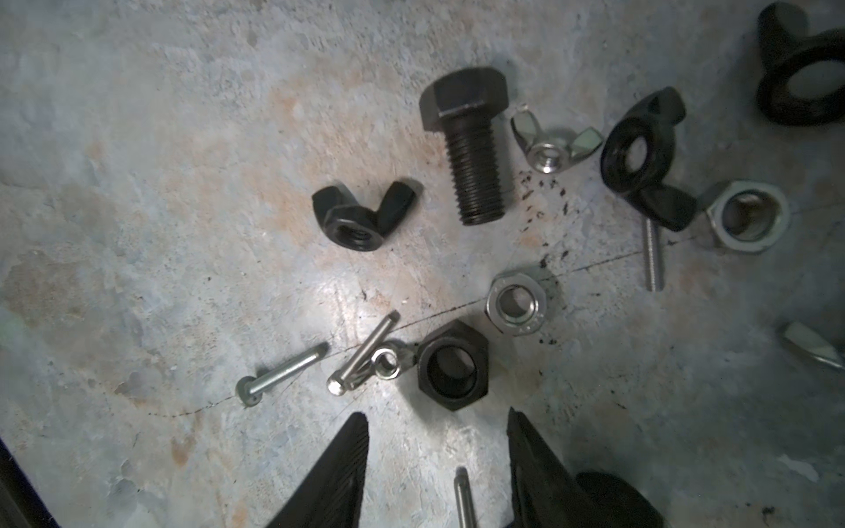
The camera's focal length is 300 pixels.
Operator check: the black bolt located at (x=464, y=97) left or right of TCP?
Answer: right
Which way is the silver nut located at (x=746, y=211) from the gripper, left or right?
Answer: right
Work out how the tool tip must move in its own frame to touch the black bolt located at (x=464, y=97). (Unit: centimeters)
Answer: right 1.0; up 8.9; forward 3.3
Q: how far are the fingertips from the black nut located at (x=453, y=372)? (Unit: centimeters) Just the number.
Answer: 2.0
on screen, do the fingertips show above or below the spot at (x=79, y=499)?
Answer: above
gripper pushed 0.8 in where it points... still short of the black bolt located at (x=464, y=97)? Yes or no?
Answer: yes
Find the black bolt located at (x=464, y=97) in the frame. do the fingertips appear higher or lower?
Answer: lower
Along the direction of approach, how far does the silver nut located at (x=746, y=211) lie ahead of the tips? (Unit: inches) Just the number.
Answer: 0.9
